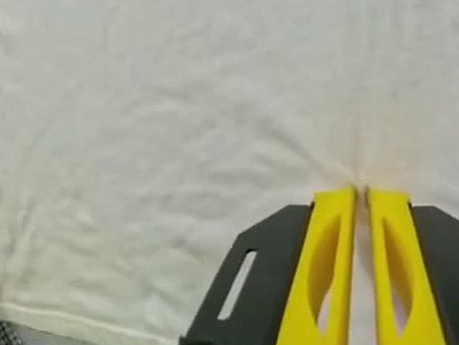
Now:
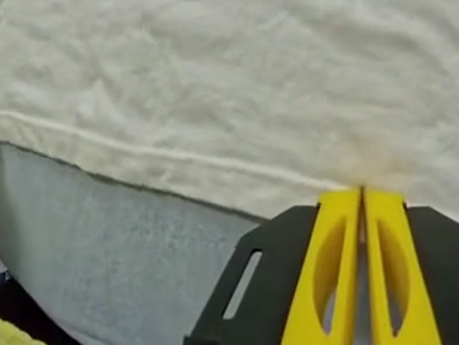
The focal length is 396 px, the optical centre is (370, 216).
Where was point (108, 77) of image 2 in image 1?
[162, 291]
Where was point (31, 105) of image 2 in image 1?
[98, 313]
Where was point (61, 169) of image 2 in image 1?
out of view
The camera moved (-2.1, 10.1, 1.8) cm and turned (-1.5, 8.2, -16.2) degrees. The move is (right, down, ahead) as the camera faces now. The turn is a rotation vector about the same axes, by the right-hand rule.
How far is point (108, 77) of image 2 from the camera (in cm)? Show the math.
Same point in image 1: (162, 291)
Lens distortion: too large to triangulate
Estimated depth: about 24.5 cm
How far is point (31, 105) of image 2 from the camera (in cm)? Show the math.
Same point in image 1: (98, 313)
Lens distortion: too large to triangulate
Estimated depth: about 26.8 cm
